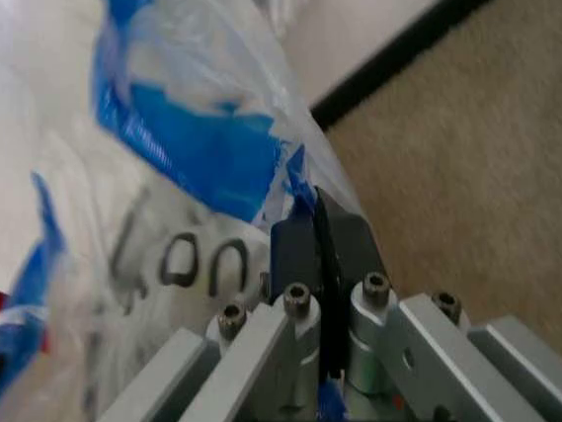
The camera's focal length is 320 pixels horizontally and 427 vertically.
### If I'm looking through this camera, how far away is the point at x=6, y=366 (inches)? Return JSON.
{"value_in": 9.4}

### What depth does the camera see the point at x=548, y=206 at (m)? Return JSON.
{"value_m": 0.341}

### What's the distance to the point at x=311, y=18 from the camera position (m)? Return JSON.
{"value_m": 0.460}

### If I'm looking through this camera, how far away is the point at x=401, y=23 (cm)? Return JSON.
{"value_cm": 48.0}

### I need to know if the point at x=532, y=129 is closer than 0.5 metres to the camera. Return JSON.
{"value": true}

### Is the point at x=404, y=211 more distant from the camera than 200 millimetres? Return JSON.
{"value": true}

